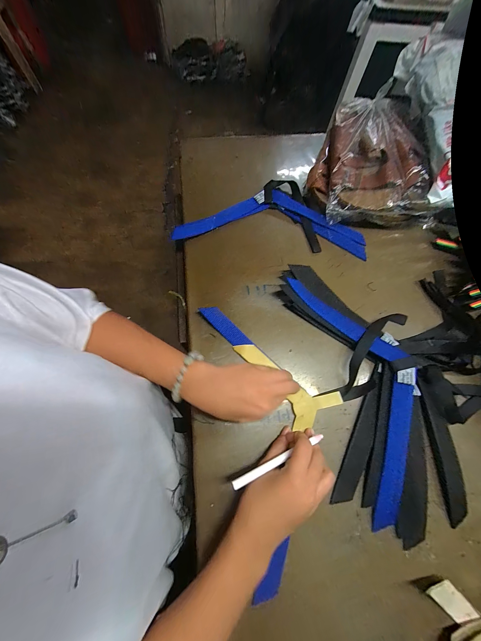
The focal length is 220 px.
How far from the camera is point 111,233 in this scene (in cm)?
37.0

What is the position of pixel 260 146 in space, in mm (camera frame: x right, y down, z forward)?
(43, -386, 492)

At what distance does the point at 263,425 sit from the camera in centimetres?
31.0

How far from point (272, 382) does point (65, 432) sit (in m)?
0.201

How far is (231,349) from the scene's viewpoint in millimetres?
348

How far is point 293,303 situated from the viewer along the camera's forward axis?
1.226 feet

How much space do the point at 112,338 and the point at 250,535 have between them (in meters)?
0.267

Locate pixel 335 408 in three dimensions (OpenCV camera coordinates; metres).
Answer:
(0.139, 0.130, 0.327)

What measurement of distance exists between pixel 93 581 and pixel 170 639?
0.406 ft

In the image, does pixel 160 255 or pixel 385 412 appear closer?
pixel 385 412

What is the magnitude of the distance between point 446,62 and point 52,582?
0.812 metres

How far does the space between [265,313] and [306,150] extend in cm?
45.5

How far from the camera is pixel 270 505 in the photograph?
0.231 m

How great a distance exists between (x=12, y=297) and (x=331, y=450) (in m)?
0.403

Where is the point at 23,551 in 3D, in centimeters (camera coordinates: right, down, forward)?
(-12.3, 13.1, 12.6)

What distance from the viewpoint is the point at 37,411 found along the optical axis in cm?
14.9

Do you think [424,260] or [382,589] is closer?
[382,589]

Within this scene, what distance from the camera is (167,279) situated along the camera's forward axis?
0.432 meters

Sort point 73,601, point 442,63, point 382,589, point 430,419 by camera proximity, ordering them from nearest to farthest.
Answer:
point 73,601
point 382,589
point 430,419
point 442,63

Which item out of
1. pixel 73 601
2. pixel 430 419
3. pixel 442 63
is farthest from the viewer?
pixel 442 63

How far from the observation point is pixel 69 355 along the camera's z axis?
0.198 meters

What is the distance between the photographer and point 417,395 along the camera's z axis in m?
0.327
